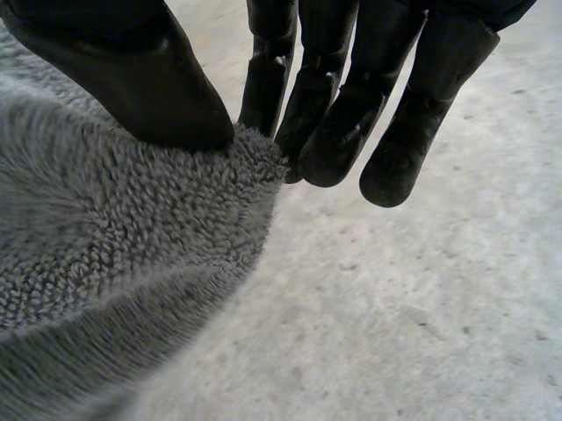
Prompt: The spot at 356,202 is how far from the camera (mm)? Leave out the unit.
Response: 577

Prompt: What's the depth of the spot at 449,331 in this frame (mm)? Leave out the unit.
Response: 492

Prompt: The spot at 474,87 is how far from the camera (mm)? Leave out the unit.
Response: 688

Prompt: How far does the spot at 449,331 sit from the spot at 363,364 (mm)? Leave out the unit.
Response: 135

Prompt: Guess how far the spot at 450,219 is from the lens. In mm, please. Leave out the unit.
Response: 564

